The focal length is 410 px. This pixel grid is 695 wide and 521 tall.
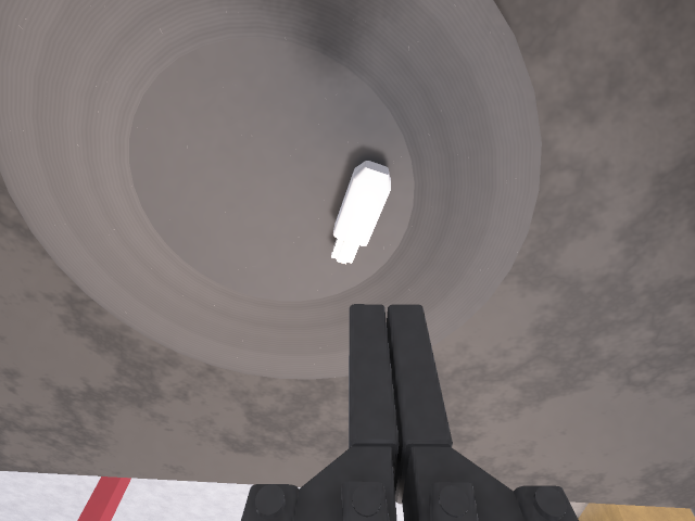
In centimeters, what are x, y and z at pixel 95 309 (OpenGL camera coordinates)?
(-17.0, -3.3, -27.6)

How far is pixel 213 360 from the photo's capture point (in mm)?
266

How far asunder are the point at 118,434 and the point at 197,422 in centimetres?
8.2

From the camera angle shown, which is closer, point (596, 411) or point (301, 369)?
point (301, 369)

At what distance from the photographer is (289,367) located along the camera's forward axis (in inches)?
10.53

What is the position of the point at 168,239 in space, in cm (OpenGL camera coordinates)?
(-10.1, 1.2, -23.2)

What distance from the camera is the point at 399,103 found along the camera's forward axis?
17.8cm

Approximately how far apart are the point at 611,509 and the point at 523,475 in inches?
64.37

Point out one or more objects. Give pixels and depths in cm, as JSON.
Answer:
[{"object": "plate", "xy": [258, 160], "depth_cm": 20.0}, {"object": "plug", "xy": [361, 210], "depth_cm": 19.6}]

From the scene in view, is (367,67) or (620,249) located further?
(620,249)

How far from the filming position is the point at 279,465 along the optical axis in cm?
38.2

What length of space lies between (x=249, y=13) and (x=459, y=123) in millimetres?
96

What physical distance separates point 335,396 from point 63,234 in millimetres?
208

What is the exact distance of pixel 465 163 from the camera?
18.6 cm

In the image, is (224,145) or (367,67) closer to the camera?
(367,67)

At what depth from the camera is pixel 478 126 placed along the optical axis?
0.17 m

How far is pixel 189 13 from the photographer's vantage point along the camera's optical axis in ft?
0.53

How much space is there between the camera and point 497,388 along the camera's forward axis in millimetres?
296
